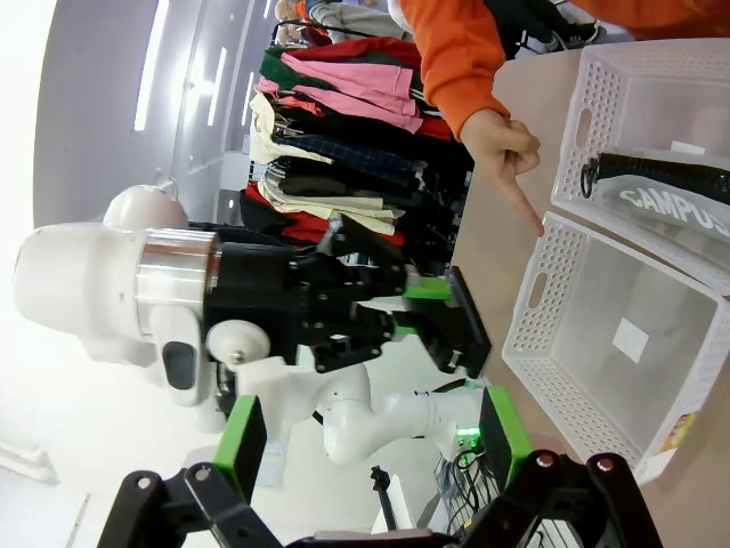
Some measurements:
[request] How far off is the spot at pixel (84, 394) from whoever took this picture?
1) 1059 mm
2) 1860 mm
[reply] 2) 1860 mm
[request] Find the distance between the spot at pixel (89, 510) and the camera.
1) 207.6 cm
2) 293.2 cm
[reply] 1) 207.6 cm
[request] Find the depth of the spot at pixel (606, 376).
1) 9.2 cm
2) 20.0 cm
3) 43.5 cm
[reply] 3) 43.5 cm
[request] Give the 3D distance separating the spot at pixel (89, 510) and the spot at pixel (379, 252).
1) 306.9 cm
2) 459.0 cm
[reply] 1) 306.9 cm
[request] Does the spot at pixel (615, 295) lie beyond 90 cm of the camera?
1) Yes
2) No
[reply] 2) No
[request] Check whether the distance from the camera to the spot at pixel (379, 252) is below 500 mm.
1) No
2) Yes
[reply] 2) Yes
